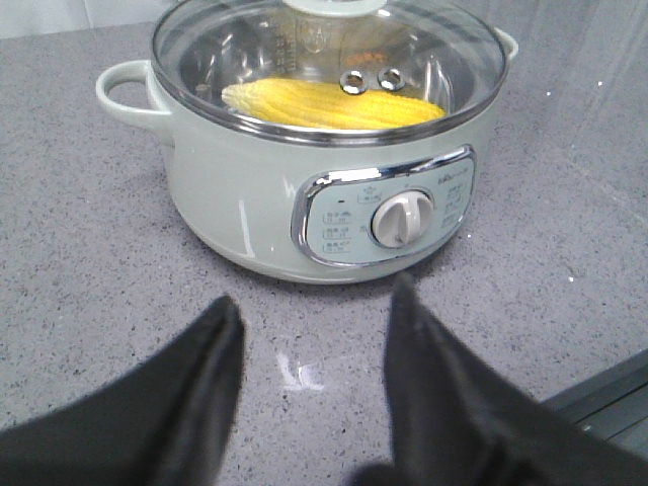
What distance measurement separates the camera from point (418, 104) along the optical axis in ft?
1.179

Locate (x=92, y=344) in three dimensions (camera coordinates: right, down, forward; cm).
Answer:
(-14.7, 7.9, 31.7)

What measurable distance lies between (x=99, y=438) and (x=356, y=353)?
0.266 metres

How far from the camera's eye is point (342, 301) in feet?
1.146

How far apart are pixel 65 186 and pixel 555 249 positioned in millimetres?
408

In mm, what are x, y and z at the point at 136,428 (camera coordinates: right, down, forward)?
(-26, 28, 68)

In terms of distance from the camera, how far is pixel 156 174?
0.443m

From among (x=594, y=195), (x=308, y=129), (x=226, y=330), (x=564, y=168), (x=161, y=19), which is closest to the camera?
(x=226, y=330)

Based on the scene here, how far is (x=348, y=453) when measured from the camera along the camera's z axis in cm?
27.5

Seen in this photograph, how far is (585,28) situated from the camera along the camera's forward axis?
28.54 inches

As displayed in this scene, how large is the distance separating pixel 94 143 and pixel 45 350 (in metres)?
0.226

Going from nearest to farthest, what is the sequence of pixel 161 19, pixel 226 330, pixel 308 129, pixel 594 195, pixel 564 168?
pixel 226 330
pixel 308 129
pixel 161 19
pixel 594 195
pixel 564 168

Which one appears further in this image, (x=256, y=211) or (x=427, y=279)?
(x=427, y=279)

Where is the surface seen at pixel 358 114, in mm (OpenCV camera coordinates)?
(25, -77, 360)

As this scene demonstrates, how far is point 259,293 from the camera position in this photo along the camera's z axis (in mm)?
352

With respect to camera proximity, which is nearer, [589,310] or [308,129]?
[308,129]

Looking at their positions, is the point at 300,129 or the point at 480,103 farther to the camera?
the point at 480,103

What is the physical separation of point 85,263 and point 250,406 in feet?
0.554

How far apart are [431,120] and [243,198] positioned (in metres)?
0.116

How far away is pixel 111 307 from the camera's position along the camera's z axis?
1.111ft

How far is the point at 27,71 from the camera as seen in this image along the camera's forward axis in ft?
1.858

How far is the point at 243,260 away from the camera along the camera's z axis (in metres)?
0.329

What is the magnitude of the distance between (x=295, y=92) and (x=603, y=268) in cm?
27.1
